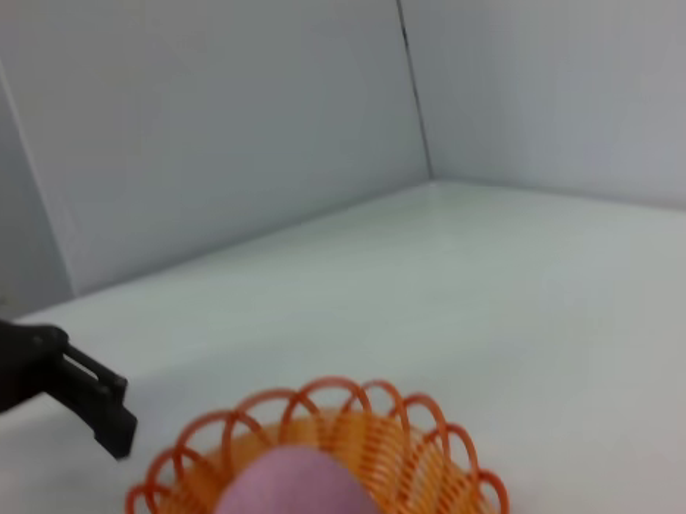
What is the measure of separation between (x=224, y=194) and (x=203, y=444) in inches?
17.40

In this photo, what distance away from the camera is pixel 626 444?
38.3cm

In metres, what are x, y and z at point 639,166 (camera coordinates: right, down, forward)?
(0.231, -0.070, 0.707)

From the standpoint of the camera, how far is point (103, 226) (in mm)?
831

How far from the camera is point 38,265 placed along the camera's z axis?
3.799ft

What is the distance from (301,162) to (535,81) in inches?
9.78

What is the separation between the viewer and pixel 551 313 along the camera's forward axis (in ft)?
1.755

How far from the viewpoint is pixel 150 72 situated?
2.706ft

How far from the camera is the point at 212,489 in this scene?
0.358 m

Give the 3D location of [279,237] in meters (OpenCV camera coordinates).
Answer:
(-0.062, -0.019, 0.867)

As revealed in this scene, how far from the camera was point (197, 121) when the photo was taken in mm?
852

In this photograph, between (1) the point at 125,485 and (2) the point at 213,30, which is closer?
(1) the point at 125,485

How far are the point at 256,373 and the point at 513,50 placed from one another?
0.412 m

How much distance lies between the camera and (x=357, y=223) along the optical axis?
33.46 inches

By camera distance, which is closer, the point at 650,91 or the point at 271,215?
the point at 650,91

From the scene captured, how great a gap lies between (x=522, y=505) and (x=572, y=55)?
47.6cm

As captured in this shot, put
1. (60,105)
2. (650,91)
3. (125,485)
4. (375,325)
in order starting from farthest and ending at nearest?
(60,105) > (650,91) > (375,325) > (125,485)

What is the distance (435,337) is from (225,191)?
39.5 centimetres

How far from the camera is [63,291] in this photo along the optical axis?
868mm

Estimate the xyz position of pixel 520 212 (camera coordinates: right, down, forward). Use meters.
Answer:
(0.151, -0.038, 0.764)

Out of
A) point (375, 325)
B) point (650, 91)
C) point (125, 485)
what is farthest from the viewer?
point (650, 91)

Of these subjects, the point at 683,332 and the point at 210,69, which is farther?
the point at 210,69

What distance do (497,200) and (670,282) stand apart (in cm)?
29.1
